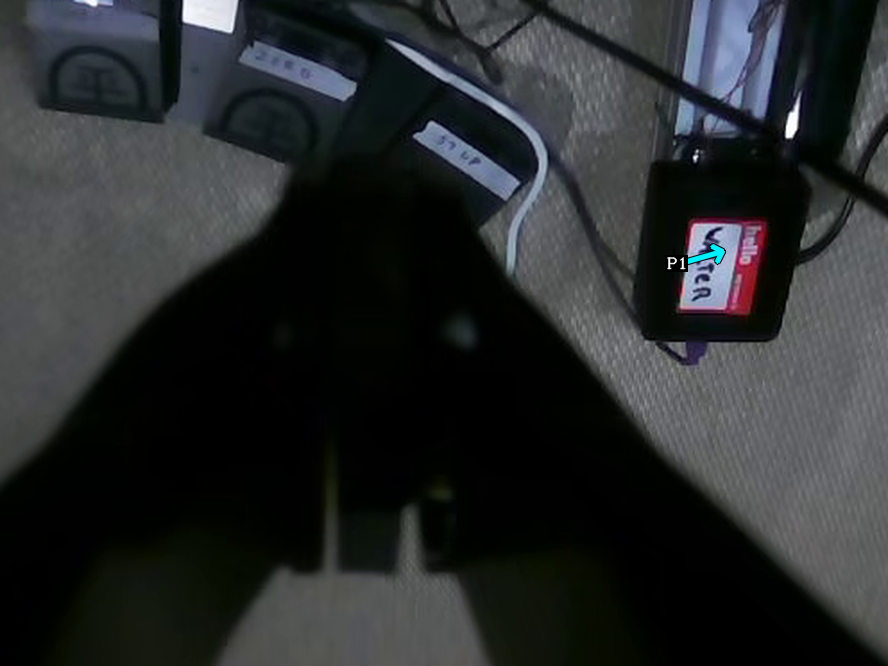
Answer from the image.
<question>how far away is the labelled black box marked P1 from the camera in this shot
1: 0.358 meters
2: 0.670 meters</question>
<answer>2</answer>
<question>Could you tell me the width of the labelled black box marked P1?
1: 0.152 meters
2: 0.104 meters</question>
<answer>2</answer>
